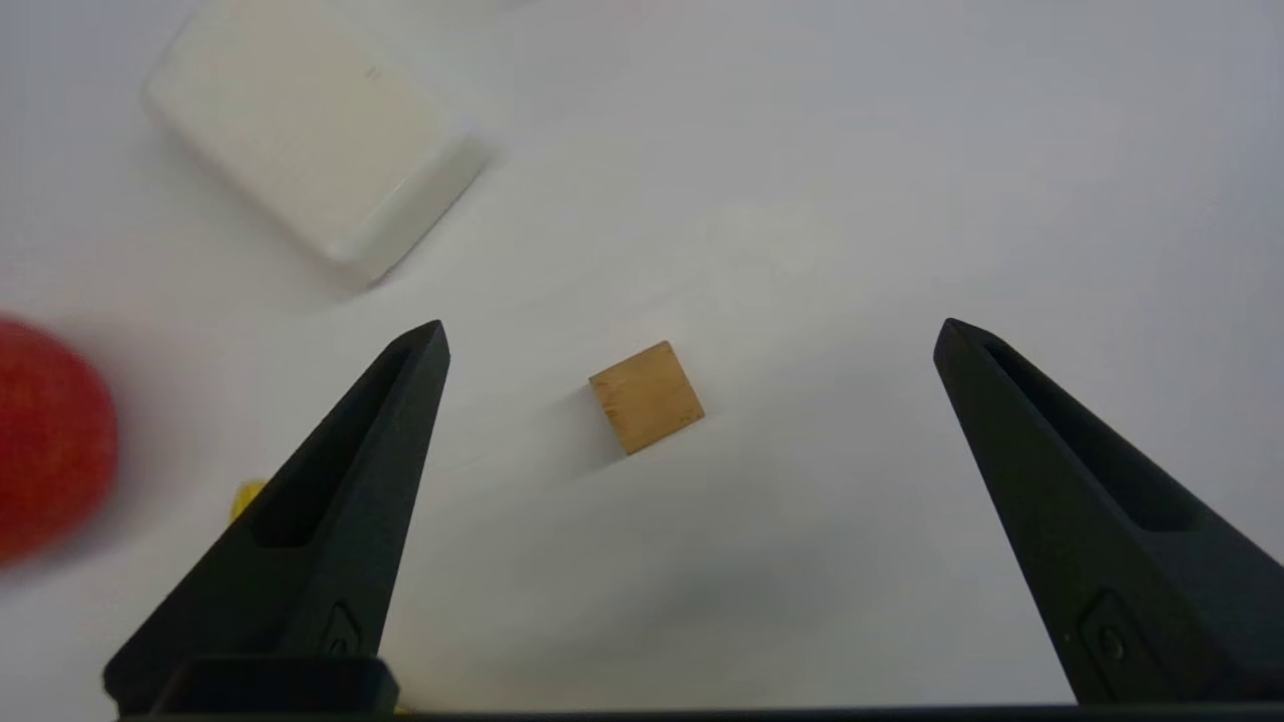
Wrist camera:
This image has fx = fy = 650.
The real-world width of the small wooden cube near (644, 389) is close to 2.6 centimetres.
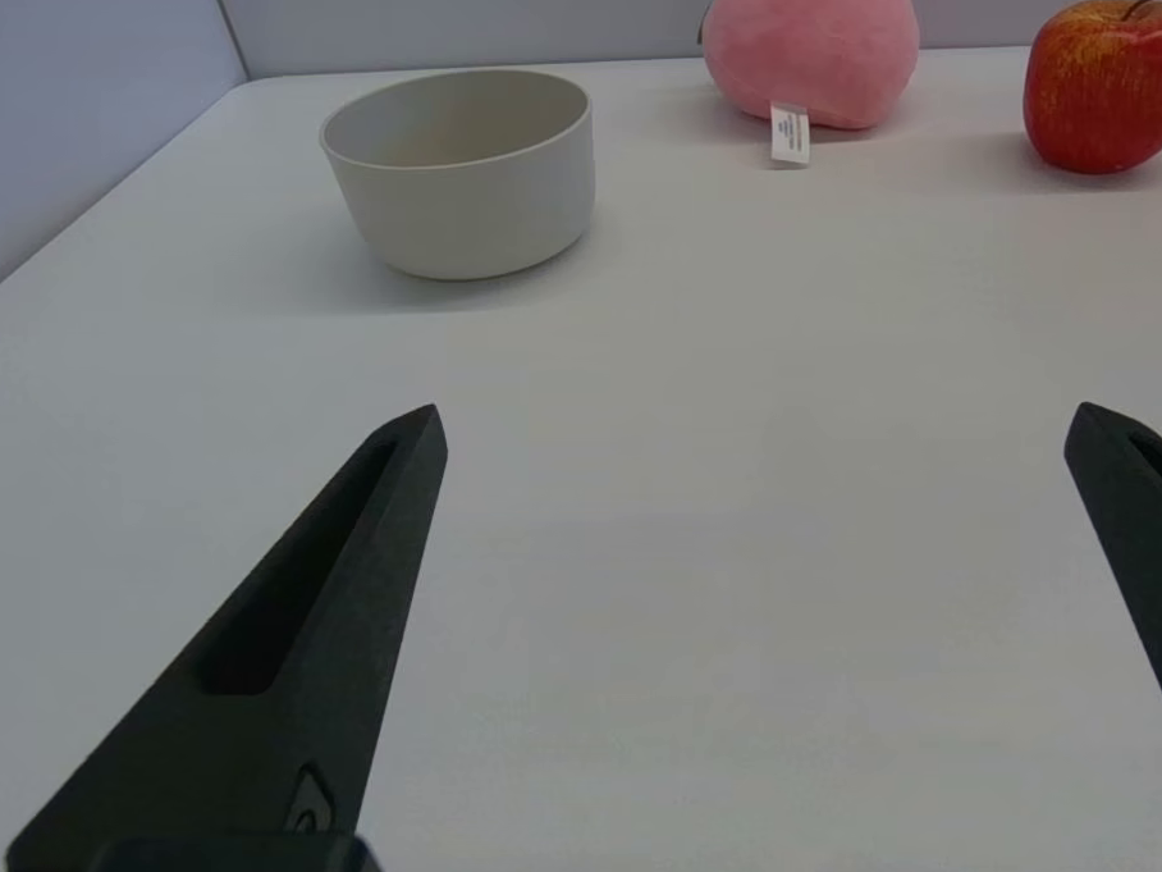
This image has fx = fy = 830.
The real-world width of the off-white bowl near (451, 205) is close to 10.0 centimetres.
